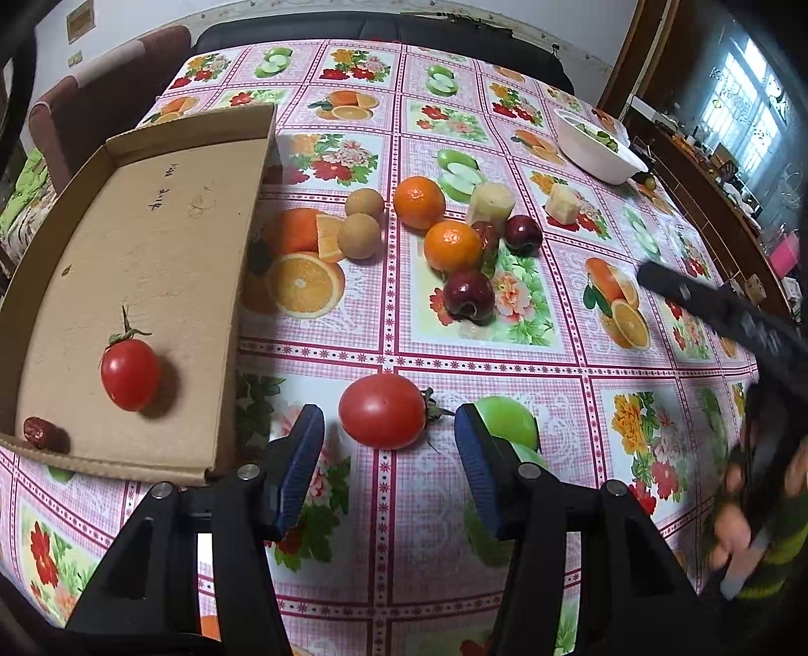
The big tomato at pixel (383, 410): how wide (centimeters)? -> 4 cm
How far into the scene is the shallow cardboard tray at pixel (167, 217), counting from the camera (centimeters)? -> 18 cm
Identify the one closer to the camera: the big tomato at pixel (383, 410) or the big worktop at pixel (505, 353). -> the big tomato
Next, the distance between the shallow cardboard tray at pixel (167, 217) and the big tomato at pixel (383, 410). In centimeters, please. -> 21 cm
